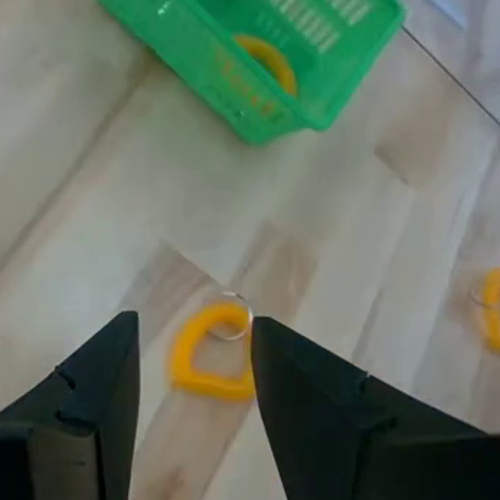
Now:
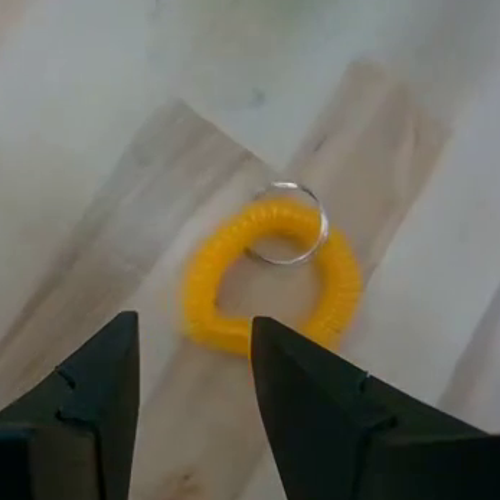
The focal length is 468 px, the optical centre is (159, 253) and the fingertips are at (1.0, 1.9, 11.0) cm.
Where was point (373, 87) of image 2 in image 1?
[275, 237]
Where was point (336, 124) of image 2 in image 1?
[255, 258]
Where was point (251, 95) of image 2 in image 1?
[207, 242]
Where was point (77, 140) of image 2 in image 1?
[109, 269]
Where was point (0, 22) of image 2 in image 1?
[71, 199]
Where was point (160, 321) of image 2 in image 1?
[155, 377]
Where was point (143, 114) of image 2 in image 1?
[146, 253]
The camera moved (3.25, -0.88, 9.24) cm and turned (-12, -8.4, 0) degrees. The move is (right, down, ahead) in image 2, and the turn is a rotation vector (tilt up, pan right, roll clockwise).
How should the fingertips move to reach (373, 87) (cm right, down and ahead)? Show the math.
Match in image 1: (275, 237)
Lens distortion: small
Without the rotation = (275, 237) rotated by (12, 8.4, 0) degrees = (356, 133)
Disparity in y = 133 - 87 = 46 px
Pixels from centre = 133 - 253 = -120 px
Depth = (focal length * move down - pixels from centre * move ahead) / disparity = (468 * (-0.88) - (-120) * 9.24) / 46 = (-411.84 - (-1108.8)) / 46 = 696.96 / 46 = 15.2 cm
Right of the camera = (x - centre x) * depth / focal length = (373 - 159) * 15.2 / 468 = 7.0 cm
Down from the camera = (y - centre y) * depth / focal length = (87 - 253) * 15.2 / 468 = -5.4 cm
From the fingertips = (right, down, depth) - fingertips = (7.0, -5.4, 15.2) - (1.0, 1.9, 11.0) = (6.0, -7.3, 4.2) cm
Would the fingertips close on that exact spot? no
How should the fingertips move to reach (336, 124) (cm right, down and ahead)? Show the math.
Match in image 1: (255, 258)
Lens distortion: small
Without the rotation = (255, 258) rotated by (12, 8.4, 0) degrees = (332, 157)
Disparity in y = 157 - 124 = 33 px
Pixels from centre = 157 - 253 = -96 px
Depth = (focal length * move down - pixels from centre * move ahead) / disparity = (468 * (-0.88) - (-96) * 9.24) / 33 = (-411.84 - (-887.04)) / 33 = 475.2 / 33 = 14.4 cm
Right of the camera = (x - centre x) * depth / focal length = (336 - 159) * 14.4 / 468 = 5.4 cm
Down from the camera = (y - centre y) * depth / focal length = (124 - 253) * 14.4 / 468 = -4.0 cm
From the fingertips = (right, down, depth) - fingertips = (5.4, -4.0, 14.4) - (1.0, 1.9, 11.0) = (4.4, -5.9, 3.4) cm
Would the fingertips close on that exact spot? no
